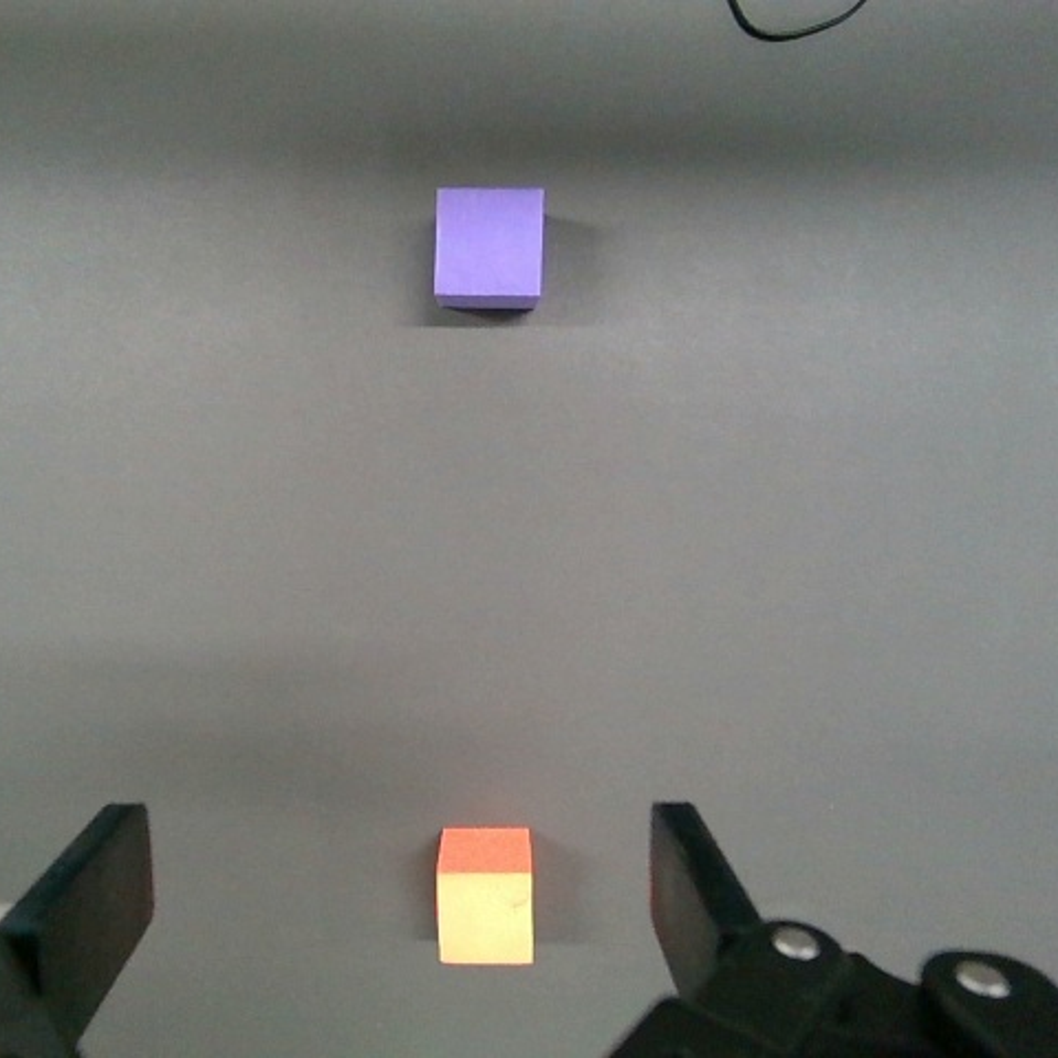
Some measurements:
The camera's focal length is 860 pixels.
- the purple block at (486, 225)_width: 5.9 centimeters.
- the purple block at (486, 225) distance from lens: 48.8 centimeters.
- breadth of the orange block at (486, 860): 5.9 centimeters.
